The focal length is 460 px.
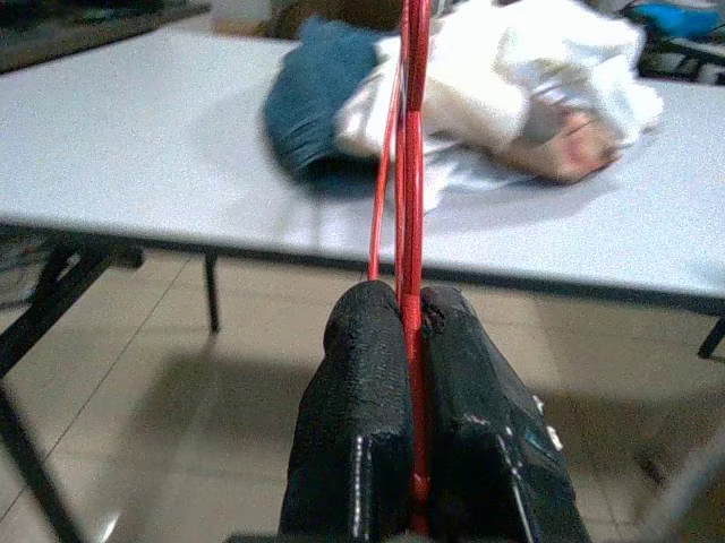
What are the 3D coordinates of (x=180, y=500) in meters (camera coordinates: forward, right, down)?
(0.819, -0.331, 0.411)

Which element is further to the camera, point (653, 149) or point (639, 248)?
point (653, 149)

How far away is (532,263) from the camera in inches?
11.71

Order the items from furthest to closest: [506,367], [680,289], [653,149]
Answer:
1. [653,149]
2. [680,289]
3. [506,367]

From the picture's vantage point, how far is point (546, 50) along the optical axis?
1.255ft

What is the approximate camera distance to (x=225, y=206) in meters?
0.320

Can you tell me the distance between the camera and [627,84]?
47.5cm

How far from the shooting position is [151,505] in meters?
0.809

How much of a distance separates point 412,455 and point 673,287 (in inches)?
11.60

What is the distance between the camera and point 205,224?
0.995 ft

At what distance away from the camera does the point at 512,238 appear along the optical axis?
1.041ft

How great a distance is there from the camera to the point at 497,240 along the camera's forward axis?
0.313m

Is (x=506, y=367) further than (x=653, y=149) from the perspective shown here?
No

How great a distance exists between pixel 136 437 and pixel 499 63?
2.987ft

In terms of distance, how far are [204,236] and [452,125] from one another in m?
0.184

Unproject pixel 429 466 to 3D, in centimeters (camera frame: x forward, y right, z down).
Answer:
(6.4, 0.9, 2.7)

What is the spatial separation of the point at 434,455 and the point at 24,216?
34.0 centimetres

